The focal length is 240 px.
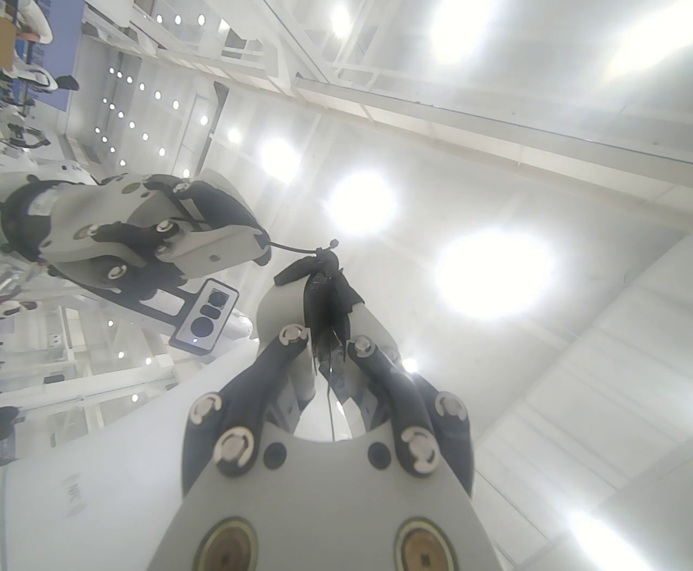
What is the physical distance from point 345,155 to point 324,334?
318.2 cm

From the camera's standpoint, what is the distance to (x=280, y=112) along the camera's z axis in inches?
136.90

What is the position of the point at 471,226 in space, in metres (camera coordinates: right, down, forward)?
(1.238, -0.508, 2.155)

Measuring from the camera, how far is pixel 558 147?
4.921ft

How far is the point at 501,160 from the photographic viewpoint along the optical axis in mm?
1965

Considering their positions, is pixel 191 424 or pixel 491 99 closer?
pixel 191 424

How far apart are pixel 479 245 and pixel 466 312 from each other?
0.593 m

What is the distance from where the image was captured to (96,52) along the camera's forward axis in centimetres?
509.5

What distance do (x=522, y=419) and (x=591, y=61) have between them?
2.544m

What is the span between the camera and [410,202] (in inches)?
97.93

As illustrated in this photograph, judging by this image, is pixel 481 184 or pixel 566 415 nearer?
pixel 566 415

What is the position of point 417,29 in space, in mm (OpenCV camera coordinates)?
(831, -2520, 2390)

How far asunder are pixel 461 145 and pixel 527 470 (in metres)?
2.565

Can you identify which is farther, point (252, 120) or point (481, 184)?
point (252, 120)

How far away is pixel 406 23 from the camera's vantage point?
2447mm

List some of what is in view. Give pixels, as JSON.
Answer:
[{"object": "zip tie", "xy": [295, 249]}]

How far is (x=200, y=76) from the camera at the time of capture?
4296 mm

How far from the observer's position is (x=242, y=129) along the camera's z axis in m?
3.994
